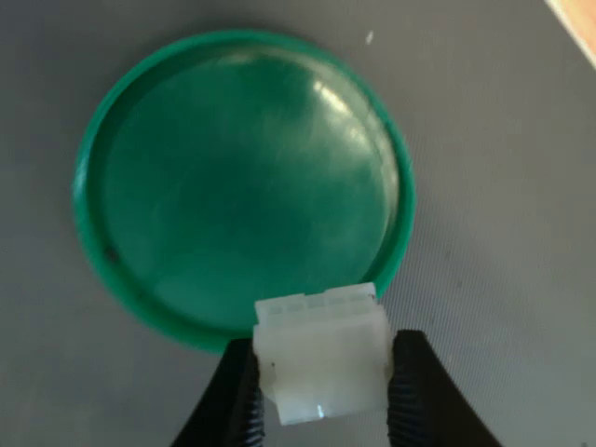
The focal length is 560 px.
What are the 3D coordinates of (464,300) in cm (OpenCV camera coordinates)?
(5.0, 2.3, 17.3)

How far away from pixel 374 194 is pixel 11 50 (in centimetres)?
10.1

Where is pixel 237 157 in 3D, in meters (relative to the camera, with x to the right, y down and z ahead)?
(-0.017, -0.018, 0.154)

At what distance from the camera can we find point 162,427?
18.6cm

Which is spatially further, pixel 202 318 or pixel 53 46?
pixel 202 318

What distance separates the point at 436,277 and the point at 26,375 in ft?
0.422

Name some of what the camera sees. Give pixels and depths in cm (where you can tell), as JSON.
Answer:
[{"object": "green lid", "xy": [243, 186], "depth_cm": 15.7}, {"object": "white terminal", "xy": [320, 341]}]

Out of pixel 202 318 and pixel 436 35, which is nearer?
pixel 436 35

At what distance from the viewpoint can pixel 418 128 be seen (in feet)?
0.506

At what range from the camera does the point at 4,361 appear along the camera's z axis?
0.568 feet

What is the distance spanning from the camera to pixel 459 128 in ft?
0.508

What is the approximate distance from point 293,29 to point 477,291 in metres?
0.095

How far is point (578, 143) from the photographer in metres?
0.157

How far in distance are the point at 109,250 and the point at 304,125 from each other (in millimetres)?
66

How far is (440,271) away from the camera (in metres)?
0.172

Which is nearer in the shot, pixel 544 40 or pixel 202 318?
pixel 544 40

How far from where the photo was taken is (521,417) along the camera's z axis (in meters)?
0.191

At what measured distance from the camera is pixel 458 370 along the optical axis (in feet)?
0.610
